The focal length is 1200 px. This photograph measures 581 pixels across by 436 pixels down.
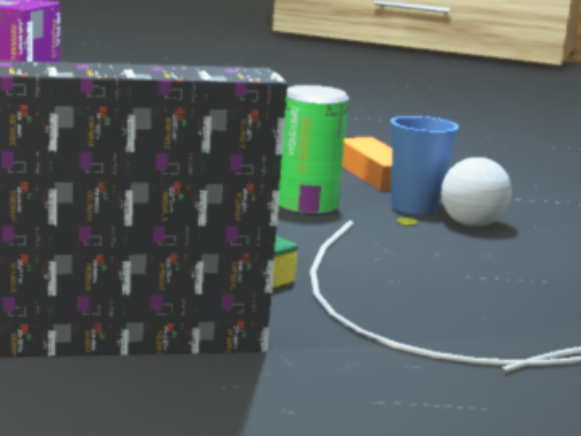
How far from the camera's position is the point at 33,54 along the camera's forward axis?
1.14 metres

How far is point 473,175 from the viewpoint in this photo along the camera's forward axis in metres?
1.21

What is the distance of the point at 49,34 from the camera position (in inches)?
45.57

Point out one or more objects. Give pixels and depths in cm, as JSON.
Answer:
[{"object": "can", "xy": [313, 149], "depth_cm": 121.3}, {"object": "ball", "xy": [476, 192], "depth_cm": 120.2}, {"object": "cup", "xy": [420, 162], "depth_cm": 124.8}]

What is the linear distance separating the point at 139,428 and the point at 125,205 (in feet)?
0.53

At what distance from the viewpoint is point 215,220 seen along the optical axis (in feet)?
2.79

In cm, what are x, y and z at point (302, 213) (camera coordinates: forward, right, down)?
(123.6, 1.2, -0.4)

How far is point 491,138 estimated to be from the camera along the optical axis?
1648 mm

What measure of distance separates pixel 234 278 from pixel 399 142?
0.43 meters

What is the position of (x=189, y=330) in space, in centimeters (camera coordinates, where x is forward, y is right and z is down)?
(87.1, -7.4, 8.2)

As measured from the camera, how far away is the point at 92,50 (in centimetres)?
208.2

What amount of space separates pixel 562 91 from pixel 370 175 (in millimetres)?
768

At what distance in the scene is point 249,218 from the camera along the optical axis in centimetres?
85.6

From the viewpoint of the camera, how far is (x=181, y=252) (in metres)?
0.85
